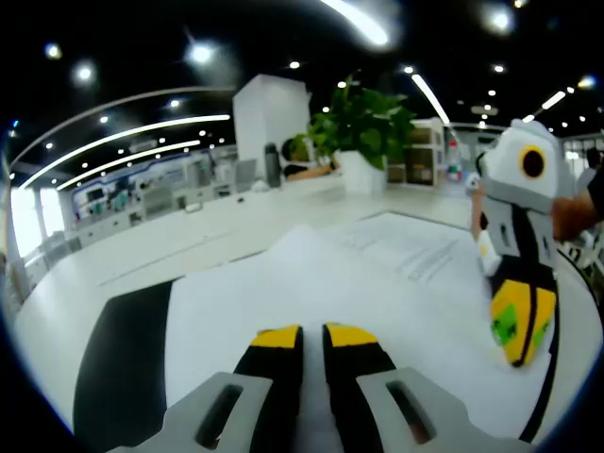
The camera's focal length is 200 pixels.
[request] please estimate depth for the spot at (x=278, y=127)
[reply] 2.84 m
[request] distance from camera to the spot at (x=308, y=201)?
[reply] 0.54 m
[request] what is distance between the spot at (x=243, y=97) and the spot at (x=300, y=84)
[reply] 1.04 m
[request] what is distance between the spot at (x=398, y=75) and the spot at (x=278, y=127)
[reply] 2.52 m
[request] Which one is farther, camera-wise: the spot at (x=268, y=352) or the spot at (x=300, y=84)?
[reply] The spot at (x=300, y=84)
